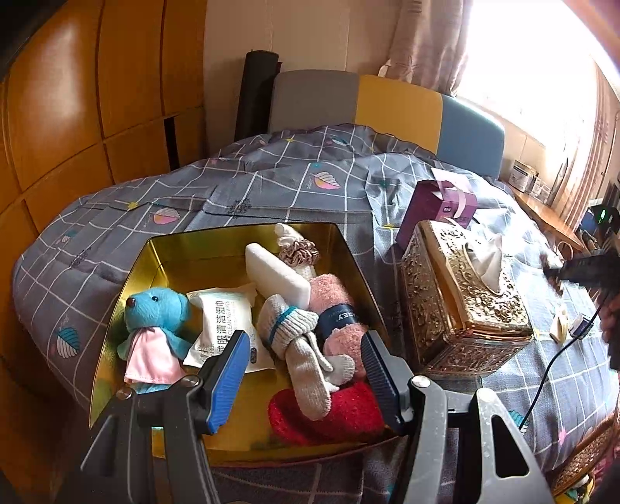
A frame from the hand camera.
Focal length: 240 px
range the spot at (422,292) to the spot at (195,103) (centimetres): 141
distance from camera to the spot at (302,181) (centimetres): 52
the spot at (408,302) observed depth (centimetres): 25
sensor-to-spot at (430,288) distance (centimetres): 21
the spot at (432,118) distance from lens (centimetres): 75
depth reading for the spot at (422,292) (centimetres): 22
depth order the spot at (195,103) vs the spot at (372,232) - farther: spot at (195,103)
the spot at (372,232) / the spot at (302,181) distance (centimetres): 24
